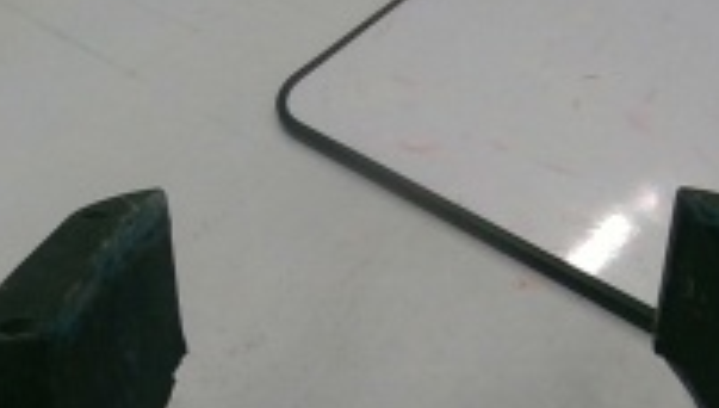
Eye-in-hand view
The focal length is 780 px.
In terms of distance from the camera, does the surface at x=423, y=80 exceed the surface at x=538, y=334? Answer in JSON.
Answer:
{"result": true}
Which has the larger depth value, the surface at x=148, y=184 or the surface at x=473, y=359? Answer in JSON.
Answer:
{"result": "surface at x=148, y=184"}
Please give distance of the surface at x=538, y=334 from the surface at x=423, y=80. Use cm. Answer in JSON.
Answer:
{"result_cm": 9.9}
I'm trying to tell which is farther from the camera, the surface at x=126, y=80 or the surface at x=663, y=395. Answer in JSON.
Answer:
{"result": "surface at x=126, y=80"}
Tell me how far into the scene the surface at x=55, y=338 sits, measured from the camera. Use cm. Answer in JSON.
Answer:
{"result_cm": 7.4}
